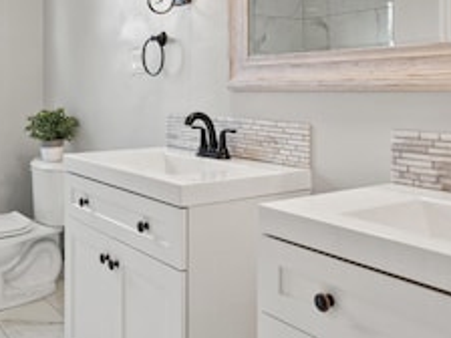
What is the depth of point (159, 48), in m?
2.493
